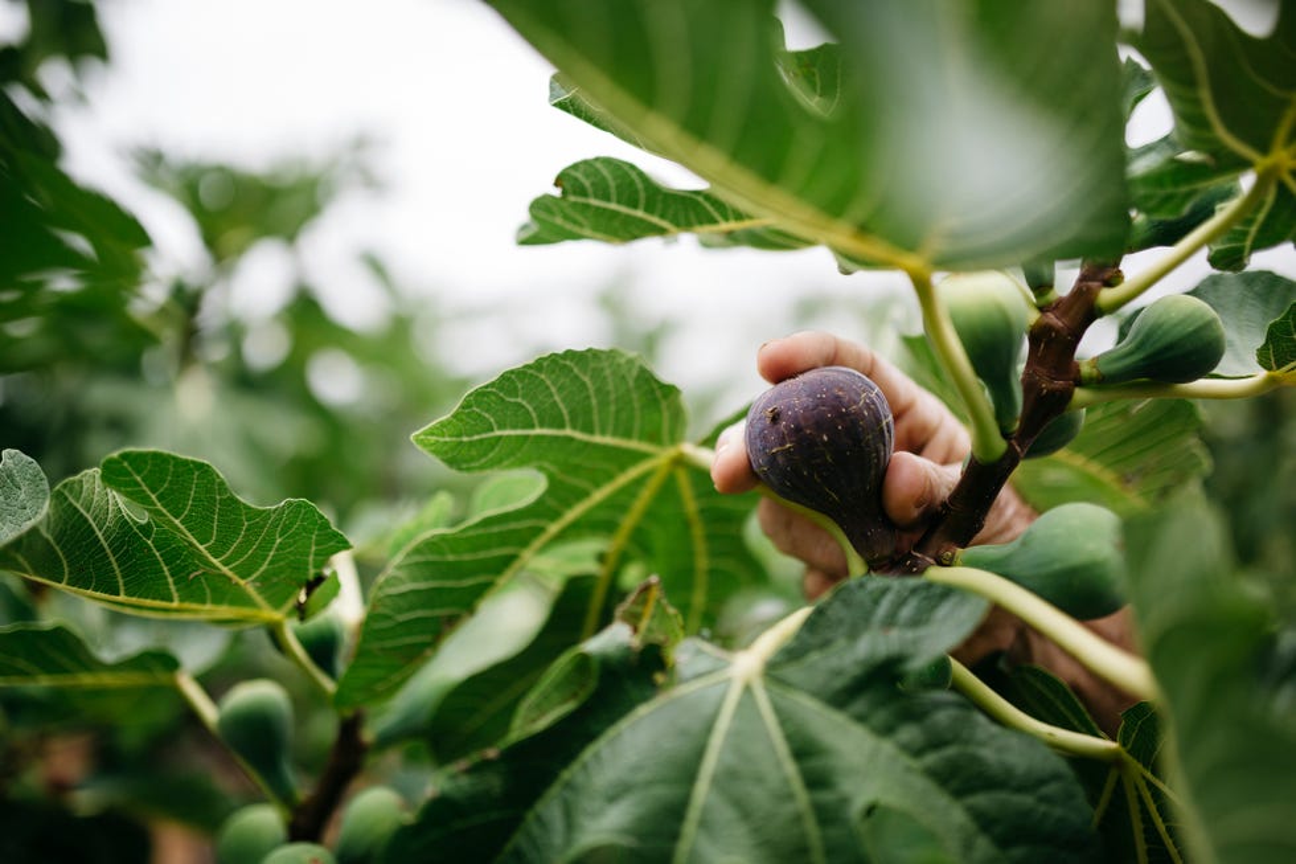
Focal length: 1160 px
Please tell me the depth of the brown woody branch seen at (1034,416) as seen from the camera. Use cm. Tell me briefly.
From the lens, the brown woody branch seen at (1034,416) is about 36.3cm away.
Checking: how far is the large green leaf seen at (775,758) from my camera right now, in cm? Tell me briefly.
From the viewpoint of this photo, the large green leaf seen at (775,758) is 33.2cm away.
which one closer to camera, the green stem seen at (1055,627) or point (1233,727)? Tell me briefly.
Of the green stem seen at (1055,627) and point (1233,727), the shallower in depth is point (1233,727).
Length of the straight line joining the green stem seen at (1055,627) and the large green leaf seen at (775,758), in cm? Tell me briefly.
The green stem seen at (1055,627) and the large green leaf seen at (775,758) are 8.6cm apart.
How far from the camera would you say point (1139,733) is, in cm? Tell me briefly.
Point (1139,733) is at a depth of 36.0cm.
How far is point (463,709) from where the picture was taken, in cm? Tell me briefly.
Point (463,709) appears at a camera distance of 50.5cm.
I'd like to know the distance between point (463,709) and the brown woody branch seen at (1034,416). Use cm. Tell me briefly.
The real-world distance between point (463,709) and the brown woody branch seen at (1034,416) is approximately 27.7cm.
How far is point (1233,727) located from point (1139,733), in cm? Tell me briefly.
As the crow flies, point (1233,727) to point (1139,733) is 11.3cm.
